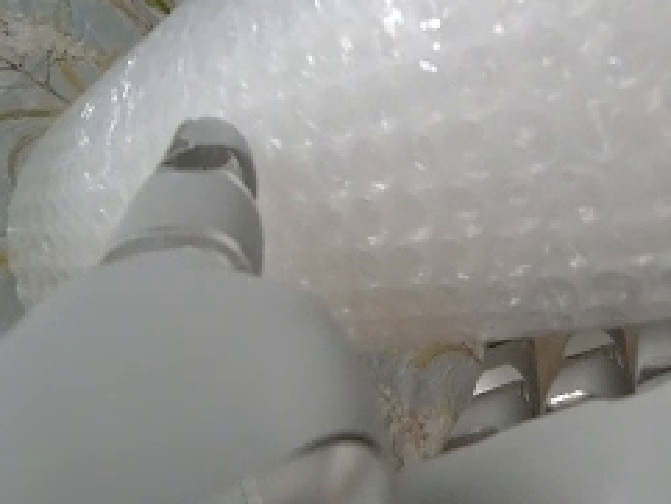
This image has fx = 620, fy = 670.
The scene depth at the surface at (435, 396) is 21 inches.
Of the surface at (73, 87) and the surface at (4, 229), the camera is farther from the surface at (73, 87).
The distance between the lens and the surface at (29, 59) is 21 inches.
